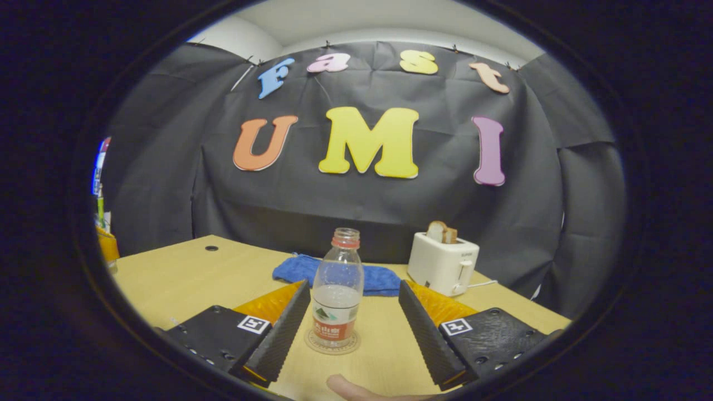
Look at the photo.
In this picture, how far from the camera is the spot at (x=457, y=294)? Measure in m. approximately 0.369 metres
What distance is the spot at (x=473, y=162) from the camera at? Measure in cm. approximately 53.7 centimetres
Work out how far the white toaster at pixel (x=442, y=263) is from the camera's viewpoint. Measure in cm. approximately 38.0 centimetres
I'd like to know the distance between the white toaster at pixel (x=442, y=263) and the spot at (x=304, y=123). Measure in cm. approximately 77.2 centimetres
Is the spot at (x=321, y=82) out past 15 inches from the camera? yes
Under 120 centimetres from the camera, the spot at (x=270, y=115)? yes
